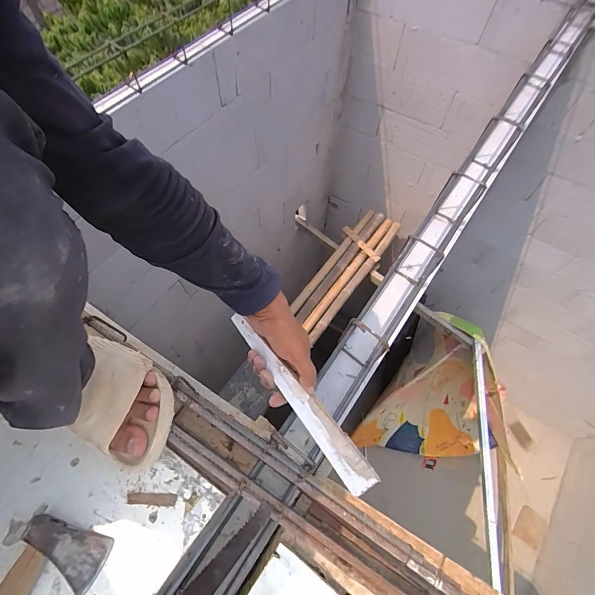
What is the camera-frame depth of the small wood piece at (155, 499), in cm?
43.7
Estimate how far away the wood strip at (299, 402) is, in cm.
47.2
